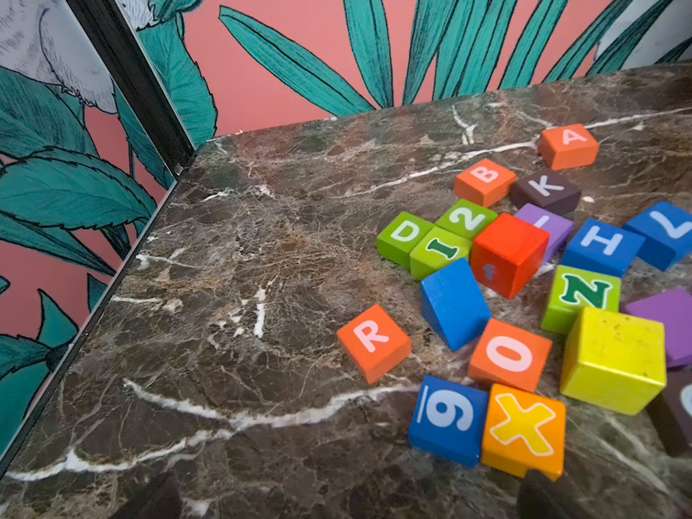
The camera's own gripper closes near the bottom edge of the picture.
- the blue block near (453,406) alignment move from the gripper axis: 2 inches right and 1 inch down
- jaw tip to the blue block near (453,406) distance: 3 inches
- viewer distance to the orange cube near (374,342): 7 inches
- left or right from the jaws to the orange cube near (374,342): Right
